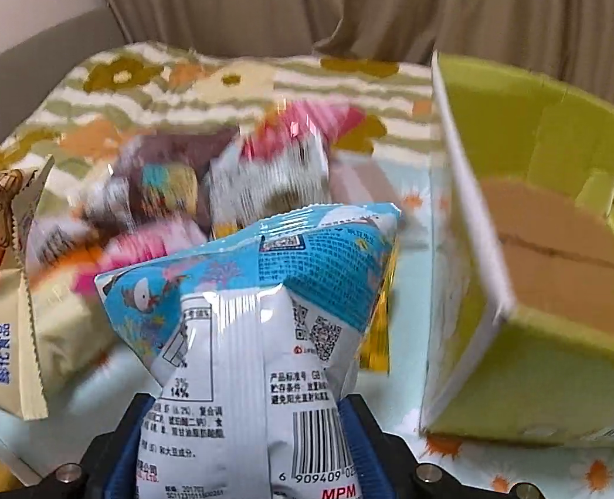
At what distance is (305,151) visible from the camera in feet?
0.87

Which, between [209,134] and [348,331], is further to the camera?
[209,134]

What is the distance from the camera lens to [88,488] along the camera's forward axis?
0.05 metres

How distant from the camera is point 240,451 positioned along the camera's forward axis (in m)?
0.07

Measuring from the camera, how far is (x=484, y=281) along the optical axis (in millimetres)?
115

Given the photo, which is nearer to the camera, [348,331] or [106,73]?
[348,331]

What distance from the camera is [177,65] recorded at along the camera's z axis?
1.23 meters

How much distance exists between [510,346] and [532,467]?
5.39 inches

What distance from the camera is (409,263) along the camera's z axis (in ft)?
0.92

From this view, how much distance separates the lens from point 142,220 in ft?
0.89

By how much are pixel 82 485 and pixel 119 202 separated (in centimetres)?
25.1

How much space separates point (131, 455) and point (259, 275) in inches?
2.19

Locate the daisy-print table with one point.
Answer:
(597,485)

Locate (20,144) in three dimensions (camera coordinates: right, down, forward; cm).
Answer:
(-79.8, -35.2, 77.2)

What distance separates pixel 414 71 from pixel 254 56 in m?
0.76

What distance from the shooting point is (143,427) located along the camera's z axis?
7.4 cm

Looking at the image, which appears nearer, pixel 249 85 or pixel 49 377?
pixel 49 377

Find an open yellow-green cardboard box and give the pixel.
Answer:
[568,380]

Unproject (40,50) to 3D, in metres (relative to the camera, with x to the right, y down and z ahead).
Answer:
(-0.969, -0.855, 0.964)
